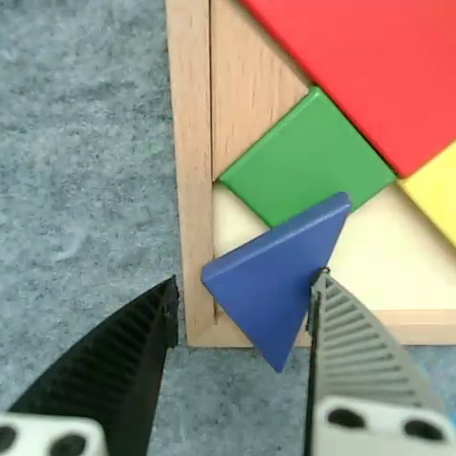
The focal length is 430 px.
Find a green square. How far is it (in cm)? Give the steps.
Location: (312, 157)
Endpoints: (263, 220), (356, 131)
Span in pixels = sqrt((356 - 263)^2 + (220 - 131)^2) = 129 px
Physical span: about 3.4 cm
Depth = focal length * physical span / span in pixels = 430 * 3.4 / 129 = 11.3 cm
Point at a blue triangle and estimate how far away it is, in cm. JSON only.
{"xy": [261, 280], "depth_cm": 12.5}
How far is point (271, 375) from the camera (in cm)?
16.7
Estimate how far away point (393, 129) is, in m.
0.11
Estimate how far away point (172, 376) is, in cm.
16.8
